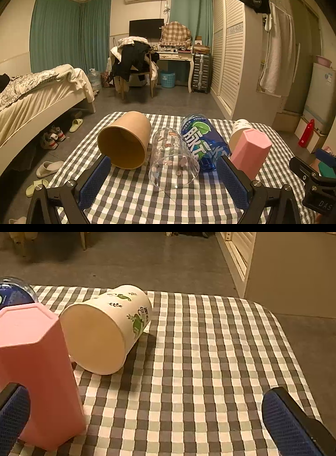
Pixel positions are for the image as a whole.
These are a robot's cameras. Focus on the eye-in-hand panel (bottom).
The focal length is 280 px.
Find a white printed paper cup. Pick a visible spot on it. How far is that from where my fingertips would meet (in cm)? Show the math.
Where the fingertips would meet: pixel (149, 382), depth ≈ 12.9 cm
White printed paper cup: pixel (107, 333), depth ≈ 23.3 cm
Forward = object depth - fingertip depth = 23.3 - 12.9 = 10.4 cm
Right of the fingertips ≈ -3.5 cm
Down from the fingertips ≈ -1.3 cm
Straight-line distance = √(forward² + right² + down²) = √(10.4² + (-3.5)² + (-1.3)²) = 11.0 cm
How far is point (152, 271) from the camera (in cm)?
172.4
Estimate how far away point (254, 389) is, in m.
0.243
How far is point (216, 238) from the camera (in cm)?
229.4
